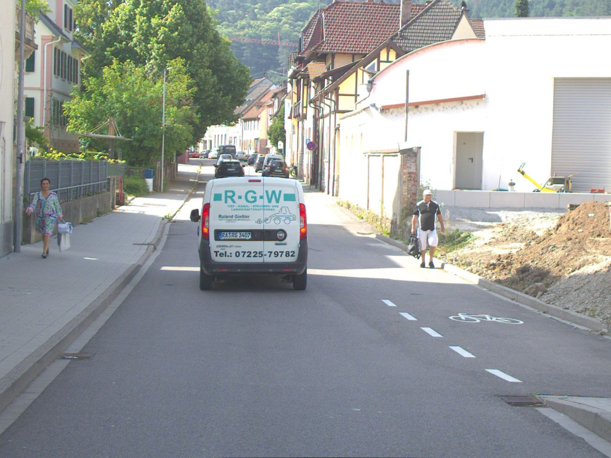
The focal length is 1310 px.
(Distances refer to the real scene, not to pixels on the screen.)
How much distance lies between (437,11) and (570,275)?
170ft

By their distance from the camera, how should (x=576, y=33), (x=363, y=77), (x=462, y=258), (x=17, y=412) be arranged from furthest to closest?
(x=363, y=77)
(x=576, y=33)
(x=462, y=258)
(x=17, y=412)

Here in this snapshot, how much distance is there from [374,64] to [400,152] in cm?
3068

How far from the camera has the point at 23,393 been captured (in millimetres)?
9992

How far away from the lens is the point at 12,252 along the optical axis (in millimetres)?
25416

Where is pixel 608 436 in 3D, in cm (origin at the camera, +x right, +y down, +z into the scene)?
(200, 136, 861)

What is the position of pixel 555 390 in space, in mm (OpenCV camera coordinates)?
(2102, 1349, 11015)

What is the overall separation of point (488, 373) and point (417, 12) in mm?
63473

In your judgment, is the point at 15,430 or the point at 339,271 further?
the point at 339,271

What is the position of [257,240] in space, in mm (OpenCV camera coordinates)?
(-745, 175, 20210)

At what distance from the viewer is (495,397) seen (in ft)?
33.8

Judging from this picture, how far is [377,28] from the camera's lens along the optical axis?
247 feet

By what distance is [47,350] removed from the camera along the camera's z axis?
1218cm

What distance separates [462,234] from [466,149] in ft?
45.7

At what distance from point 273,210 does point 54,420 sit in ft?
38.0

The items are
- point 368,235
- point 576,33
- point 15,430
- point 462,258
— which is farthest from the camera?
point 576,33

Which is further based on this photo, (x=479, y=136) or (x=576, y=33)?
(x=479, y=136)

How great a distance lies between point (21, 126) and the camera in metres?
26.2

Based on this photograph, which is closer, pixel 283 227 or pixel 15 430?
pixel 15 430

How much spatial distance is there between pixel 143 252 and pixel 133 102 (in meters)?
38.7

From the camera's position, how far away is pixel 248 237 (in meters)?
20.5

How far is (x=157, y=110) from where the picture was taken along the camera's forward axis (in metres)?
68.4

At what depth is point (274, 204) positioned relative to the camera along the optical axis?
67.2 ft
